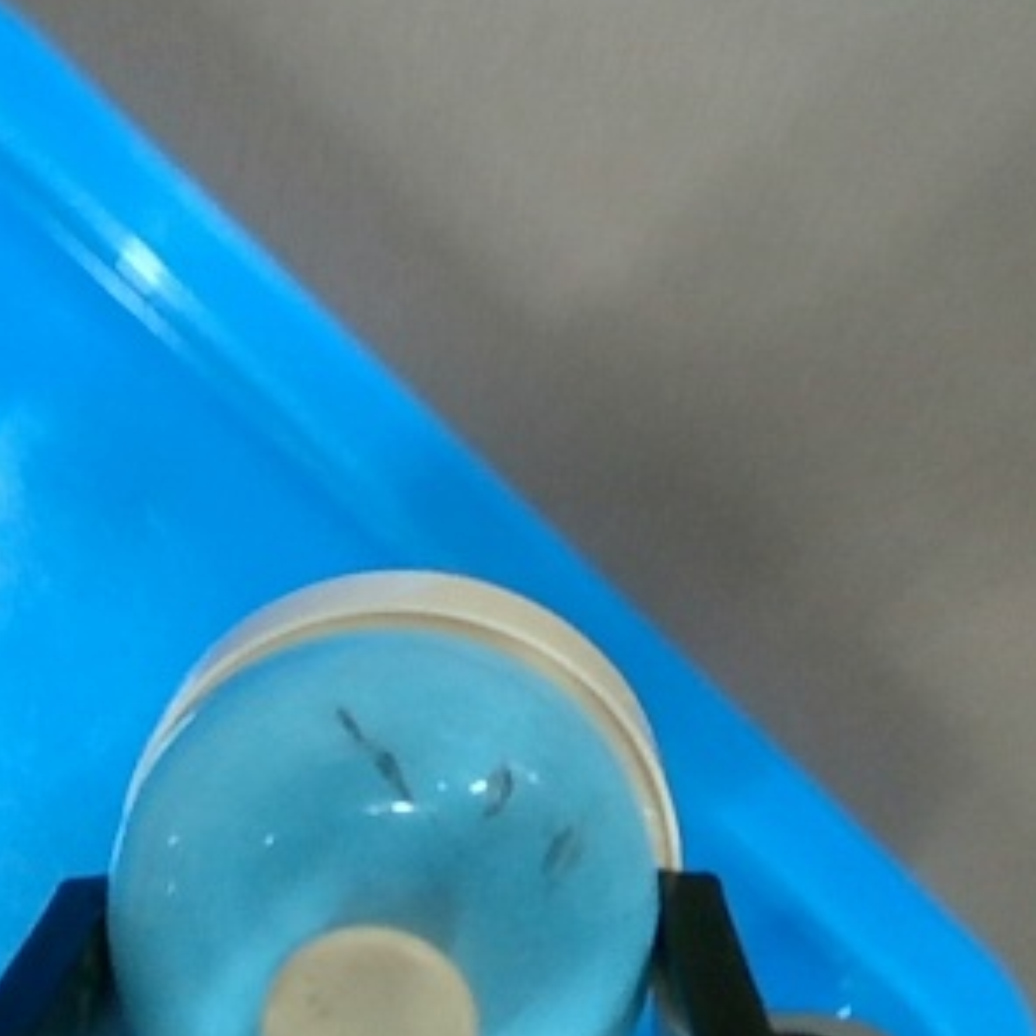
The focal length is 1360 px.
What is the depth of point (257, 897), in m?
0.13
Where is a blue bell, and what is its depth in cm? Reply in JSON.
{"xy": [390, 918], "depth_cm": 12.7}
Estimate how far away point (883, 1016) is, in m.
0.21
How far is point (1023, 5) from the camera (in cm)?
20.3
